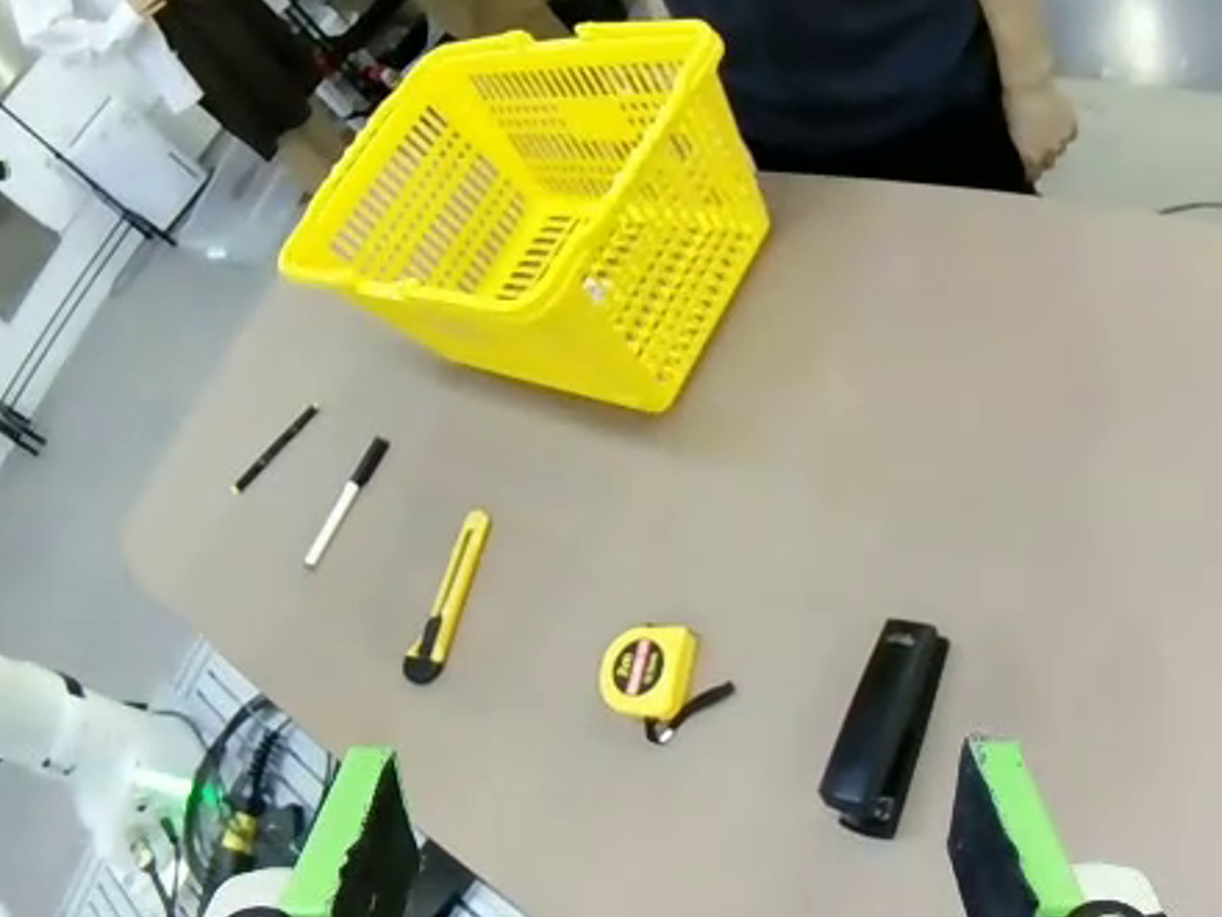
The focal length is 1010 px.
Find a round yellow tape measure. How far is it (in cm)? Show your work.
Position in the image: (648, 668)
Opposite edges: (625, 635), (686, 718)
Size in the image = √((686 - 625)² + (718 - 635)²) = 103 px
Physical size ≈ 6.7 cm
Distance = focal length · physical size / size in the image = 1010 · 6.7 / 103 = 65.7 cm
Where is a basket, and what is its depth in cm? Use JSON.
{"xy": [548, 282], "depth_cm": 58.6}
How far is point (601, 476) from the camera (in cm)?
76.1
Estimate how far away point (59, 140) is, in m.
3.460
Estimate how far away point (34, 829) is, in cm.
240.9
